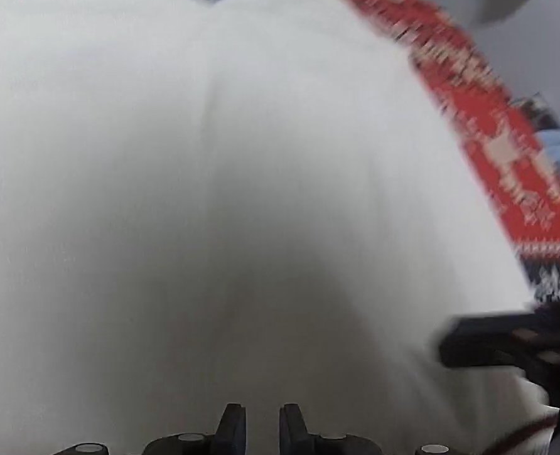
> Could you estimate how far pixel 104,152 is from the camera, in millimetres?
214 mm.
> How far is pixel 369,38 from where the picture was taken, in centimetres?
42.6 cm.
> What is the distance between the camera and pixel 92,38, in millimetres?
253 mm.
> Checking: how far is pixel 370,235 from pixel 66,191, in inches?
6.6 in.
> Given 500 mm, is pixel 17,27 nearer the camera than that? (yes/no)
Yes.
